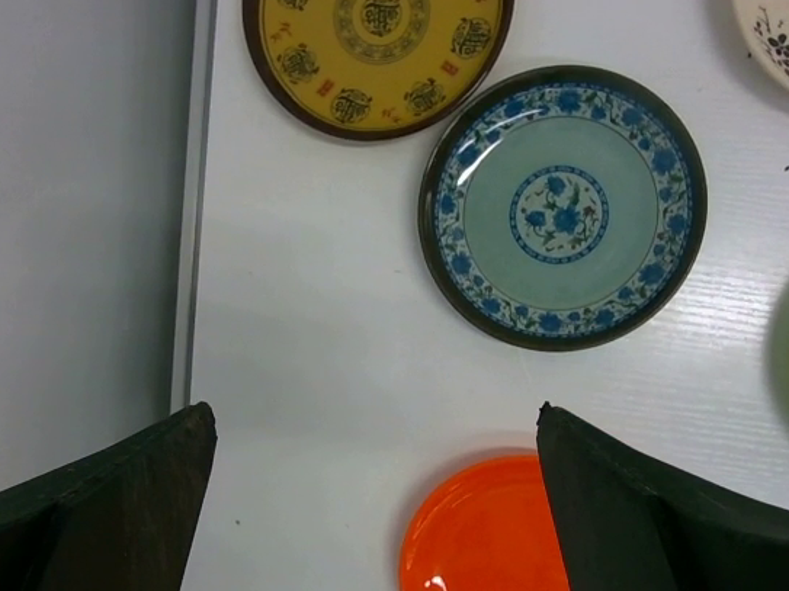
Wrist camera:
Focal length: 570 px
How far should you strafe to line up with the blue-grey patterned plate at (564, 206)?
a) left: 3.9in
b) right: 3.9in
=> b
Please tell me the depth of the blue-grey patterned plate at (564, 206) as seen from the camera.
a) 32.4in
b) 20.1in
c) 12.4in
d) 52.2in
=> c
Need depth of the orange plate at (496, 572) from the camera.
a) 13.5in
b) 9.3in
c) 19.5in
d) 28.2in
=> a
which way to nudge the arm for the orange plate at (496, 572), left or right
a) right
b) left
=> a
